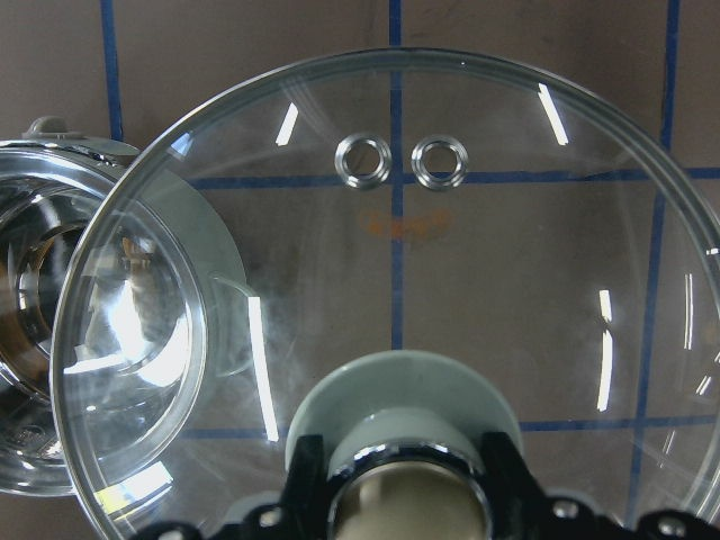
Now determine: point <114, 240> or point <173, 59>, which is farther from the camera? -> point <173, 59>
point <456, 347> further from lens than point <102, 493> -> yes
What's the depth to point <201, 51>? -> 17.3 inches
